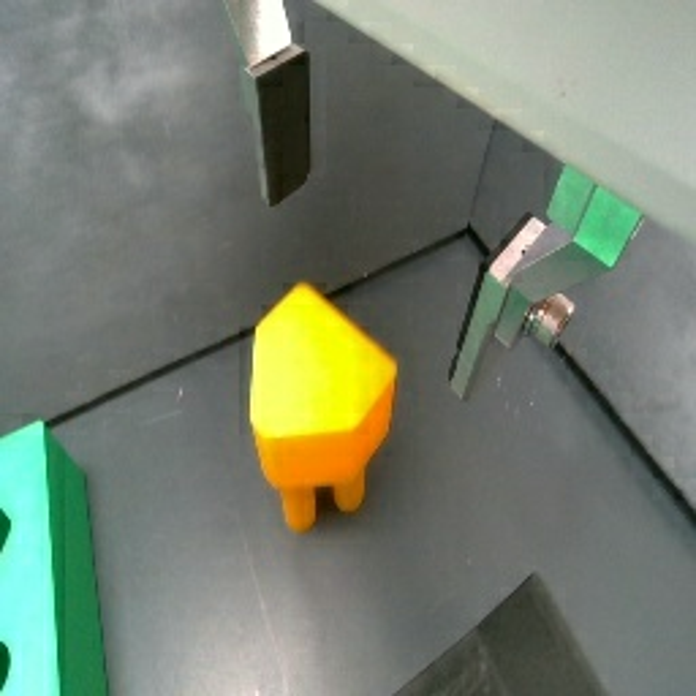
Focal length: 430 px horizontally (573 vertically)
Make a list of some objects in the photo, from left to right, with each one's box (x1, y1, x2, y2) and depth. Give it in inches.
green block with holes: [0, 424, 109, 696], 7.6 in
yellow plastic block: [250, 283, 397, 530], 7.4 in
dark gray block: [397, 576, 604, 696], 8.3 in

